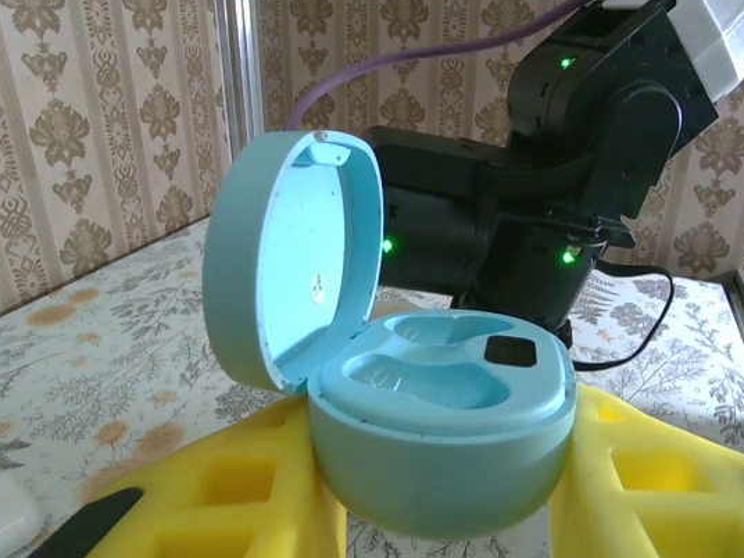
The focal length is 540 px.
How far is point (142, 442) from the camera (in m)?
0.386
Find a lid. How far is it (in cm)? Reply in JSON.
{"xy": [294, 235], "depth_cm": 9.6}
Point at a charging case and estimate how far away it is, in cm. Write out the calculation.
Location: (442, 411)
Edge pixels: (222, 188), (535, 509)
Size in pixels = sqrt((535 - 222)^2 + (509 - 188)^2) = 448 px
True size ≈ 6.1 cm
Distance from the camera = focal length * true size / size in pixels = 540 * 6.1 / 448 = 7.4 cm
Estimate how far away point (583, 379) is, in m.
0.473
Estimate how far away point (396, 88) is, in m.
0.764
